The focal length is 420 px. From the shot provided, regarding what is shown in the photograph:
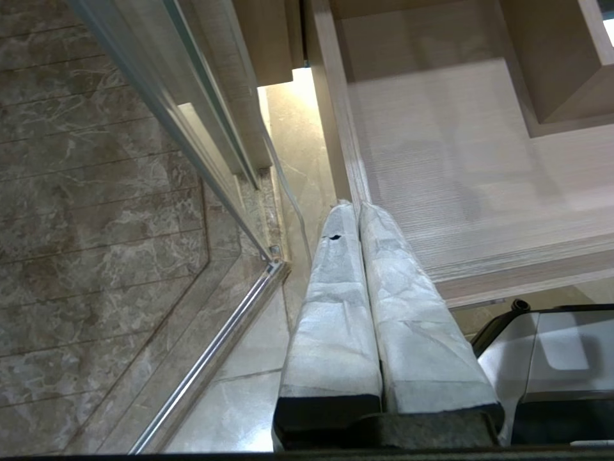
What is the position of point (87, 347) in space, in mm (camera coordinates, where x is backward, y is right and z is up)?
(-705, -368, -198)

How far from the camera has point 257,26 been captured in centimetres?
49.9

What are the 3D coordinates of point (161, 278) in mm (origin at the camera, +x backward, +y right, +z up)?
(-737, -256, -85)

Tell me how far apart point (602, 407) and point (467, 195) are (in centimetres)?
27.8

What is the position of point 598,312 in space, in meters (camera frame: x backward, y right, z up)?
(-0.469, 0.338, -0.095)

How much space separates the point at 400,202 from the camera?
0.50 m

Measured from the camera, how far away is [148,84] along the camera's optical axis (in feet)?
0.73

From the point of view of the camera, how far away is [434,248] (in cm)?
48.4

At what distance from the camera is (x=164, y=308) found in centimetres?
72.0

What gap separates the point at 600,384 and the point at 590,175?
245 millimetres

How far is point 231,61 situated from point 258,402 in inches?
20.59

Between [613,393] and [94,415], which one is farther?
[94,415]

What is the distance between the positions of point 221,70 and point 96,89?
20.13 inches

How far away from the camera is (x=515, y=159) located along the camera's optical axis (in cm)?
50.7

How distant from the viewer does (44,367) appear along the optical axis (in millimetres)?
701

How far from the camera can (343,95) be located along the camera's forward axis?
400 millimetres

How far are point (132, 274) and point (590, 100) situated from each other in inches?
28.58

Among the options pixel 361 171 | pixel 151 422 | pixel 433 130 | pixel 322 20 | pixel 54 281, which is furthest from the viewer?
pixel 54 281

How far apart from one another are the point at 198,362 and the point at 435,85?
1.798 feet

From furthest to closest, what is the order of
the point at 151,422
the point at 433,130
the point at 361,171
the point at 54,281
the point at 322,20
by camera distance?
the point at 54,281 → the point at 151,422 → the point at 433,130 → the point at 322,20 → the point at 361,171

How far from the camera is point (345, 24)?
1.836 feet

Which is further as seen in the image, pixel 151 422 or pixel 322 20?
pixel 151 422

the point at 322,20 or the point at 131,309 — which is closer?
the point at 322,20
